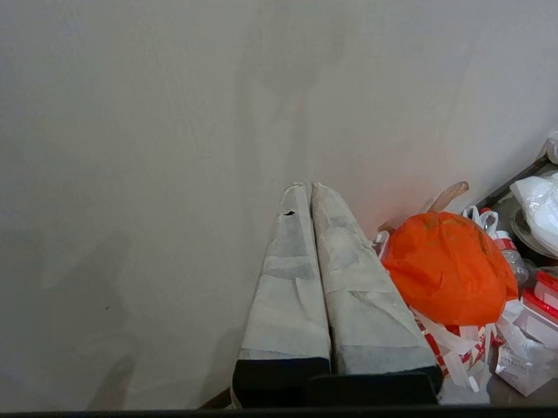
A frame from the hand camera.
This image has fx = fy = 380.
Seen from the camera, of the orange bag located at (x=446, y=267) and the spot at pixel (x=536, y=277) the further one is the spot at pixel (x=536, y=277).
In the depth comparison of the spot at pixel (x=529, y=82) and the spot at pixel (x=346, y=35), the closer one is the spot at pixel (x=346, y=35).
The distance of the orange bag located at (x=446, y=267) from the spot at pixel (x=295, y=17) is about 40.6 cm.
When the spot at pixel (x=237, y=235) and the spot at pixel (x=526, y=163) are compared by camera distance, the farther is the spot at pixel (x=526, y=163).
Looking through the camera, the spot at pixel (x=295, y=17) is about 31.9 cm away.
